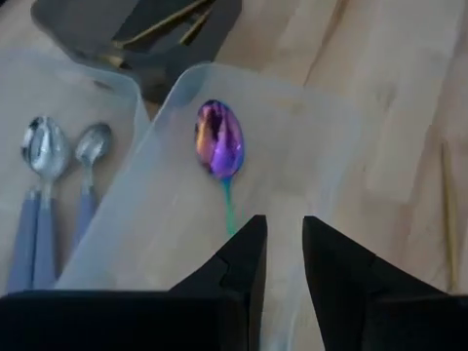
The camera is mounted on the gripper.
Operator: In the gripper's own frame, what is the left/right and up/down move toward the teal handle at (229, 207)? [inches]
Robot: 1.5 inches left, 2.5 inches down.
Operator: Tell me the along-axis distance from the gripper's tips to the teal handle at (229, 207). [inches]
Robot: Approx. 6.2 inches.
